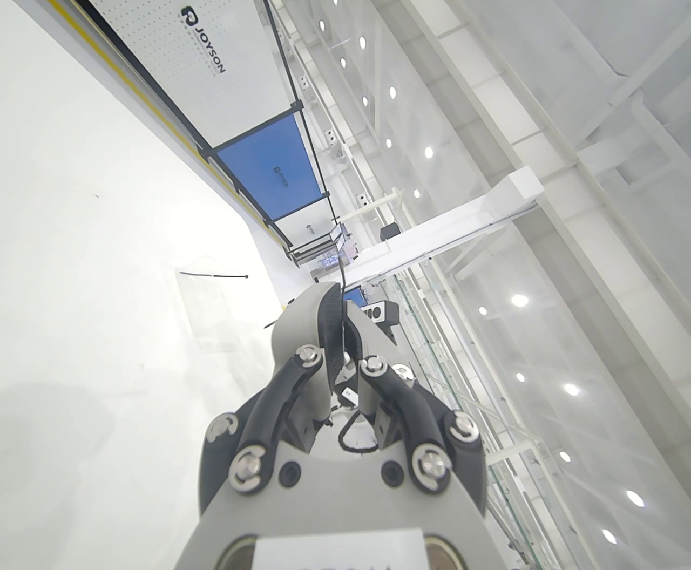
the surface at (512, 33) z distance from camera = 2.21 m
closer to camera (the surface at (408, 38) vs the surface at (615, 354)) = The surface at (615, 354)
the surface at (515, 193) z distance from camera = 2.22 m
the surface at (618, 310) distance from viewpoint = 2.07 m
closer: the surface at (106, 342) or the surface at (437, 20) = The surface at (106, 342)
